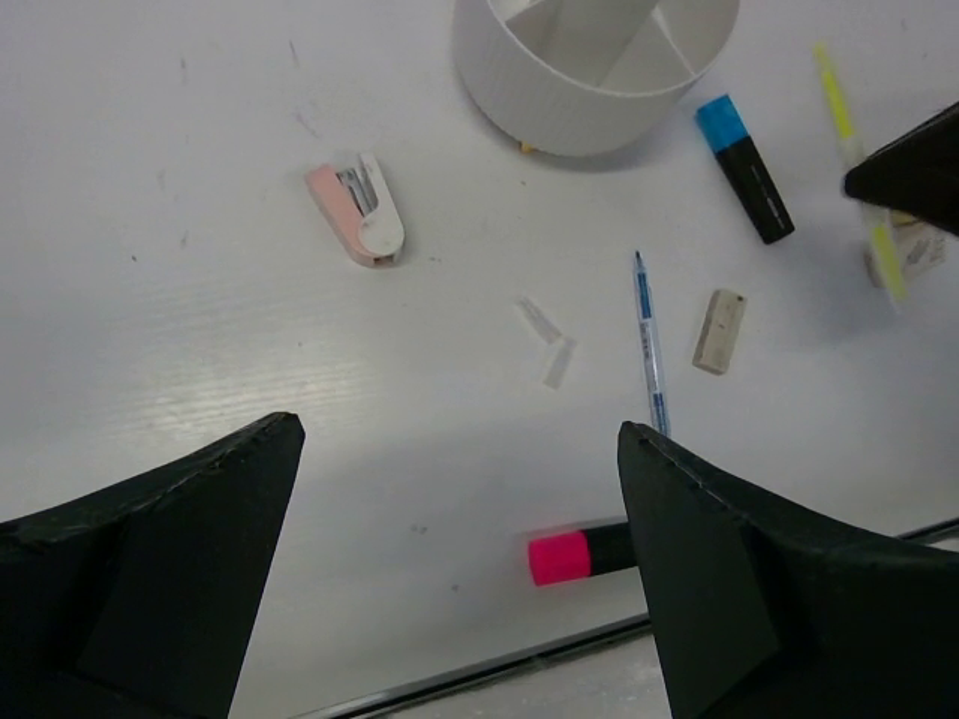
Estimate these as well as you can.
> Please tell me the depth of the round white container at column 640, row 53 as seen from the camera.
317 millimeters
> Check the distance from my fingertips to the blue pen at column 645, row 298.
262 millimeters
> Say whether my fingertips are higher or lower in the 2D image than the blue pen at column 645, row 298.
lower
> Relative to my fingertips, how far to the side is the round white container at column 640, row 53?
91 millimeters to the right
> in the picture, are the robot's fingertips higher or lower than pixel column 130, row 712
higher
